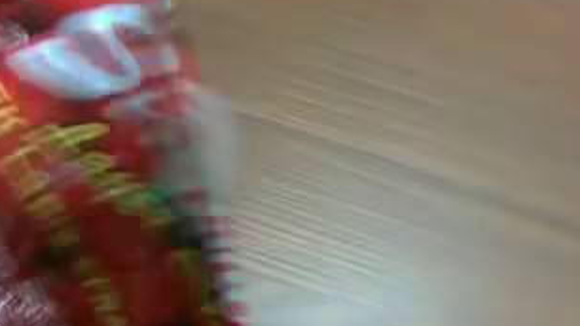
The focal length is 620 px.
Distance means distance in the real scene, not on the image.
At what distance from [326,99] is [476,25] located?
0.352 feet

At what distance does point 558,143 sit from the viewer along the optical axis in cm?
39.5

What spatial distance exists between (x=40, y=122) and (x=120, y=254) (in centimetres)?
2.8

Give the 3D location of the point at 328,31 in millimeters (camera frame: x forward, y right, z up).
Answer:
(395, 22, 80)

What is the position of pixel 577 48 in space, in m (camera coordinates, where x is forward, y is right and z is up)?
(0.415, 0.174, 0.069)

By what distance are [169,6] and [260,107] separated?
3.36 inches

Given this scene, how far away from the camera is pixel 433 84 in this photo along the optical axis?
0.394 m

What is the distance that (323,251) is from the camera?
0.354m

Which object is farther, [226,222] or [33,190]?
[226,222]

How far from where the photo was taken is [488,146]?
1.273 ft

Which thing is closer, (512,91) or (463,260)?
(463,260)

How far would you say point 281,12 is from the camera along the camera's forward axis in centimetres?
39.4

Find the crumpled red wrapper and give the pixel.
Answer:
[4, 224]

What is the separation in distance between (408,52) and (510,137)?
80 mm

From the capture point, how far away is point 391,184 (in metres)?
0.372

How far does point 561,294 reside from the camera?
14.49 inches

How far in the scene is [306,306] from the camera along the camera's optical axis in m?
0.344
